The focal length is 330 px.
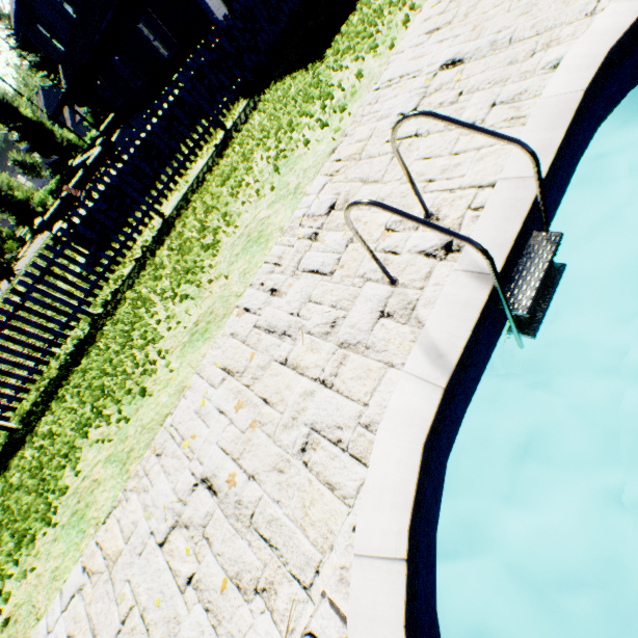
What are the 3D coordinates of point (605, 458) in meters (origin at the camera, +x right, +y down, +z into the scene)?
(2.90, 1.42, 3.38)

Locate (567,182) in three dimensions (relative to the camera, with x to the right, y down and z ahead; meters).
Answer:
(2.20, -1.21, 2.97)

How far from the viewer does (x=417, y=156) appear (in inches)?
132

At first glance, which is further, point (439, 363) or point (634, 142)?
point (634, 142)

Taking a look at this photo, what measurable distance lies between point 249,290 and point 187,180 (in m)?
5.52

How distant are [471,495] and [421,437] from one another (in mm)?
1518

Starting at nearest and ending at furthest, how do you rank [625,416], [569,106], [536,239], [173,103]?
[536,239] < [569,106] < [625,416] < [173,103]

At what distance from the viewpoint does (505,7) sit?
146 inches

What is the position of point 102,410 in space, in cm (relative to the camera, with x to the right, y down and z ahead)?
(-315, 134, 479)

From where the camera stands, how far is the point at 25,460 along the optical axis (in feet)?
17.9

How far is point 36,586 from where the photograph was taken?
3.72 metres

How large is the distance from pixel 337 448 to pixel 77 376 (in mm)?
5688

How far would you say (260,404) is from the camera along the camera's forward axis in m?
2.97

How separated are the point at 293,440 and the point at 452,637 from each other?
1642mm

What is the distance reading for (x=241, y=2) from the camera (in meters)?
7.70

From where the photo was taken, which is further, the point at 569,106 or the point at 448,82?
the point at 448,82

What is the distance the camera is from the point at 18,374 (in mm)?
6446

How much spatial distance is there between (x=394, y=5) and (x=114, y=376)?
7500mm

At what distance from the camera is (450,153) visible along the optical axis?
310cm

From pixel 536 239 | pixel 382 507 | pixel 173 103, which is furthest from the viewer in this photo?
pixel 173 103

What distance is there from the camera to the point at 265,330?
3430 mm

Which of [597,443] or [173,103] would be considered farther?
[173,103]

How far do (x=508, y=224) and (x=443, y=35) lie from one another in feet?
11.1
